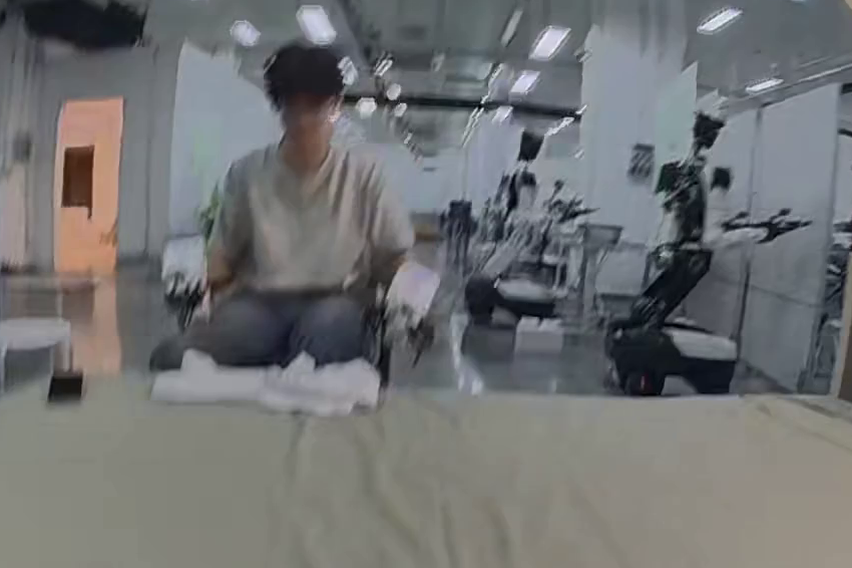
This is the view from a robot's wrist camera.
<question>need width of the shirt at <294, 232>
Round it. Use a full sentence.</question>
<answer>From the image, the width of the shirt at <294, 232> is estimated at 32 cm.</answer>
